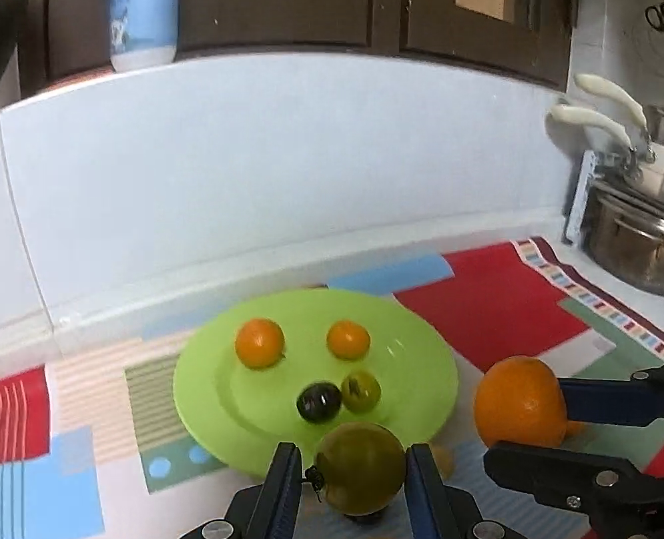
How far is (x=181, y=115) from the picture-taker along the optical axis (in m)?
0.310

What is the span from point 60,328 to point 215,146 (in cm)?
21.3

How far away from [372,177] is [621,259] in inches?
15.51

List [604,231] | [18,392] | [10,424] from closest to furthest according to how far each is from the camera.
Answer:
[10,424], [18,392], [604,231]

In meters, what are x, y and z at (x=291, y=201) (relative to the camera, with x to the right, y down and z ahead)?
(-0.039, -0.067, 0.392)

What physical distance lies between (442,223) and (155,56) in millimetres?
368

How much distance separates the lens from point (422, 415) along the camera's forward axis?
263mm

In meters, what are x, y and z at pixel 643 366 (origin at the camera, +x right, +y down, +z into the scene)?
(0.325, 0.085, 0.329)

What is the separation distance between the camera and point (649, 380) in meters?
0.124

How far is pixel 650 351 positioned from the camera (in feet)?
1.152

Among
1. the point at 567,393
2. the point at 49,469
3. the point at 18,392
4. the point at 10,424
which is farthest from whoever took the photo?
the point at 18,392

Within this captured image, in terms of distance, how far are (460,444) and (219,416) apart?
169 mm

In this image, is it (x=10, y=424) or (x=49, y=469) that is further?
(x=10, y=424)

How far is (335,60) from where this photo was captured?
1.143ft

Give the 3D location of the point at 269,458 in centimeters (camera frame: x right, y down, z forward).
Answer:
(-3.9, 11.4, 22.9)

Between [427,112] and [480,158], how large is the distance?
0.107 meters

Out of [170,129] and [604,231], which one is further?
[604,231]

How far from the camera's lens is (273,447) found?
0.241 m

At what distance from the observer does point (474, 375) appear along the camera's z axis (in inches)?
12.64

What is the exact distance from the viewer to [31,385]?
0.936 ft

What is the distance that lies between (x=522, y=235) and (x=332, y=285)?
1.023 feet

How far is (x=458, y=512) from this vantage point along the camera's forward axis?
0.256 ft
